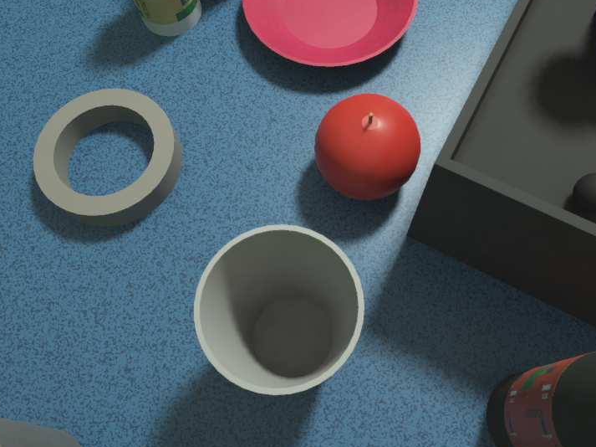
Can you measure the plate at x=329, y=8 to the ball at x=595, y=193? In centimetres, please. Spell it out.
twenty-six centimetres
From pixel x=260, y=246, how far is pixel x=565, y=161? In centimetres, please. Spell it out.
twenty-five centimetres
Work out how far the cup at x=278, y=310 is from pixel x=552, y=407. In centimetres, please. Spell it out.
nineteen centimetres
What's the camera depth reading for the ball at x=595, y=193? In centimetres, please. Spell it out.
thirty-eight centimetres
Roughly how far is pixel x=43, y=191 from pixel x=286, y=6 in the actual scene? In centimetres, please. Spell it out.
twenty-five centimetres
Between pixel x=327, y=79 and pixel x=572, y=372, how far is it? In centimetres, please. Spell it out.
thirty centimetres
